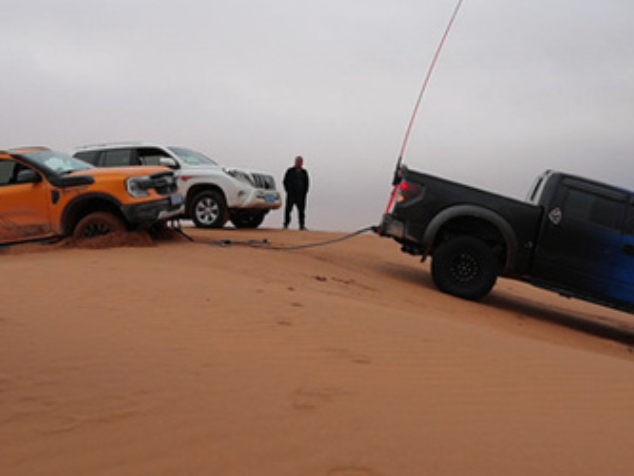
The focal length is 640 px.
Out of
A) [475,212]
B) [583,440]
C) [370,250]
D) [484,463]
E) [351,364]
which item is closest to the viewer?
[484,463]

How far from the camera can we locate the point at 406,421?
9.77 feet

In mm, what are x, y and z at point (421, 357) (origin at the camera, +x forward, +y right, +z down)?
(4345, 717, 810)

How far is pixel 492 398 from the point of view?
359 cm

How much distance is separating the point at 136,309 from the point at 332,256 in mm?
7612

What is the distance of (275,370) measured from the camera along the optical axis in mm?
3689

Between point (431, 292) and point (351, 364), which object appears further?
point (431, 292)

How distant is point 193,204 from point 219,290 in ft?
27.0

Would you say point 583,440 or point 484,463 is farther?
point 583,440

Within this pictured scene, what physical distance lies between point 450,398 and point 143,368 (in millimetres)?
1655

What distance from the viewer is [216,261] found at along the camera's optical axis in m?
8.90

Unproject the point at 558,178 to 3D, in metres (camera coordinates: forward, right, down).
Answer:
(8.92, 3.44, -0.85)

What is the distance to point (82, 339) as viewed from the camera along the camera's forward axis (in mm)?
3986

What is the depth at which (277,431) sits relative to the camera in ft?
8.85

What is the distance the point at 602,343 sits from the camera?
835 cm

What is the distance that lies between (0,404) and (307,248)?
10110 millimetres

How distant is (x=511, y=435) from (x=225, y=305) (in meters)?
3.11

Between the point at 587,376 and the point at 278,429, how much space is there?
267cm

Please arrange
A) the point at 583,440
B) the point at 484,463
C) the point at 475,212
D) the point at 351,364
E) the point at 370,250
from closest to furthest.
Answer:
the point at 484,463
the point at 583,440
the point at 351,364
the point at 475,212
the point at 370,250

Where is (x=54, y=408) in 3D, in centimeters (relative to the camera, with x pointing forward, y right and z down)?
(274, -111, 72)

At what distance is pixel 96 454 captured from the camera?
92.3 inches

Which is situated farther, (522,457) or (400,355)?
(400,355)

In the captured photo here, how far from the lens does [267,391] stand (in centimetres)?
325
